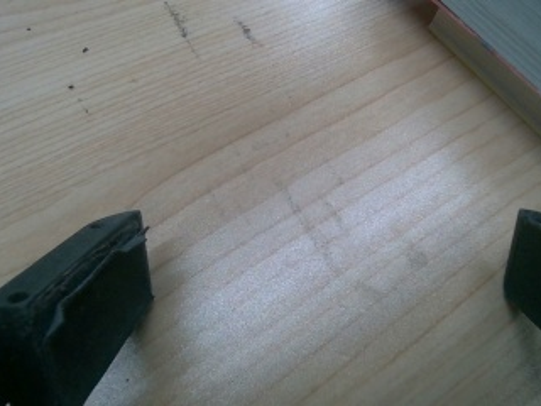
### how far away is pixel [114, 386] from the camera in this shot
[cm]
9.0 cm

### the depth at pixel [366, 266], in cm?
9.9 cm

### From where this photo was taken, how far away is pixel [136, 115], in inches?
4.9 in

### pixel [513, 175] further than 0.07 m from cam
yes

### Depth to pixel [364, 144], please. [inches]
4.5 in

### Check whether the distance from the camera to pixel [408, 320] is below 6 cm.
no

